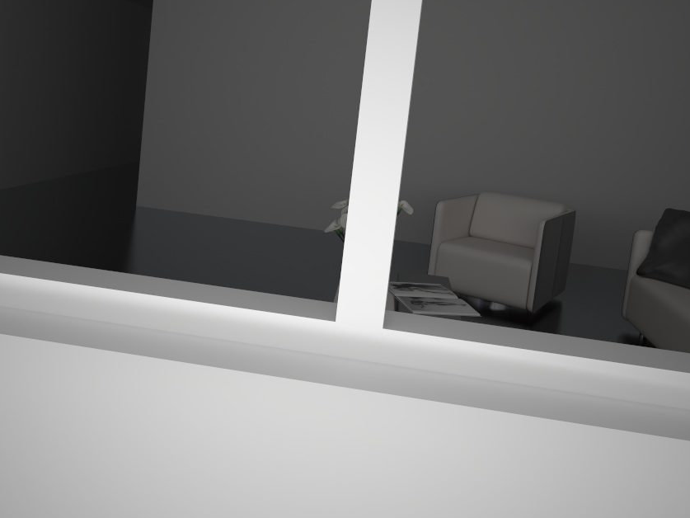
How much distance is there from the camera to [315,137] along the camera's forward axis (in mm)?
6850

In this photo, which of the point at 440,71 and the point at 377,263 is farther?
the point at 440,71

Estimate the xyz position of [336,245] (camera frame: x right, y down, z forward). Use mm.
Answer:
(-73, -123, 6420)

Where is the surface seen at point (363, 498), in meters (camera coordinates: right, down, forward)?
(0.04, 0.52, 1.66)

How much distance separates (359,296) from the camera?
1.23 m

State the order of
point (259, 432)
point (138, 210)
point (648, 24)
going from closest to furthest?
point (259, 432), point (648, 24), point (138, 210)

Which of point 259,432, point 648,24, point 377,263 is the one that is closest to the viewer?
point 377,263

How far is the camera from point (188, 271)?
5.00 m

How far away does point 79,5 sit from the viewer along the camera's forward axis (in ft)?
26.7

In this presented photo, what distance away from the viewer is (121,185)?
329 inches

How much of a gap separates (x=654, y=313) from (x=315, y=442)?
10.7ft

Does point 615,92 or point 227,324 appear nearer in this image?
point 227,324

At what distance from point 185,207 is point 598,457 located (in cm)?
600

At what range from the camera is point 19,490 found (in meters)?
1.74

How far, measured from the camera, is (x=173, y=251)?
5.53m

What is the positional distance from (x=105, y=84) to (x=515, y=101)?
5.41 metres

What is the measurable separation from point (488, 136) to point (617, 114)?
3.80 ft

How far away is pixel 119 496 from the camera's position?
5.64ft

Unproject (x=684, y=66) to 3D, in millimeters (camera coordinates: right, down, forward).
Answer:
(3031, -1713, 6382)

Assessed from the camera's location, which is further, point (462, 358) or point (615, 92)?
point (615, 92)

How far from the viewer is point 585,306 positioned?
210 inches

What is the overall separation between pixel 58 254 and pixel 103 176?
4084mm

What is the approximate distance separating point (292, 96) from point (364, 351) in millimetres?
5815
